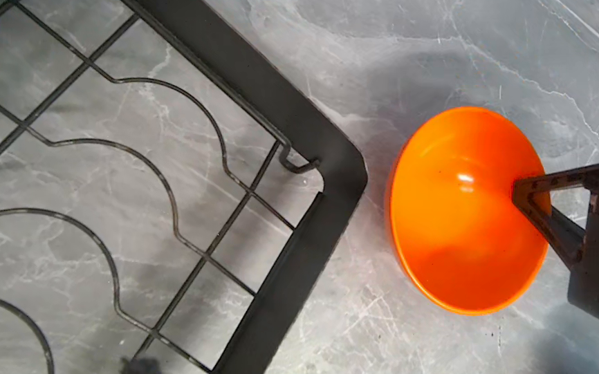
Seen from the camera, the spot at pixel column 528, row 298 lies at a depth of 35 cm.
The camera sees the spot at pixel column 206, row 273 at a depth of 26 cm.
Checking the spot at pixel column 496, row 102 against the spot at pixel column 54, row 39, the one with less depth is the spot at pixel column 54, row 39.
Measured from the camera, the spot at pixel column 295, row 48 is 29 cm away.
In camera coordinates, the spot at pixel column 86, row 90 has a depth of 25 cm.
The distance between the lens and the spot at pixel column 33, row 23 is 24 cm.
